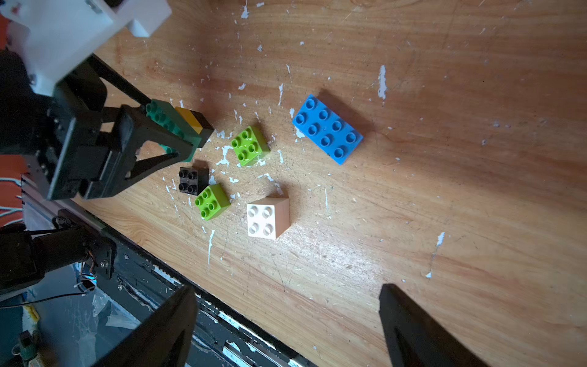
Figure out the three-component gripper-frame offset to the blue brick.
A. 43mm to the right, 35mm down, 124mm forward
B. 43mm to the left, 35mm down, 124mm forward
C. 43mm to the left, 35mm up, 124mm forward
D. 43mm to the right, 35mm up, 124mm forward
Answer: D.
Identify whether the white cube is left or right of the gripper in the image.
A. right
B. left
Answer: B.
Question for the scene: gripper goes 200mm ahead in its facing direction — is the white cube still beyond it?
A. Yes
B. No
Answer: B.
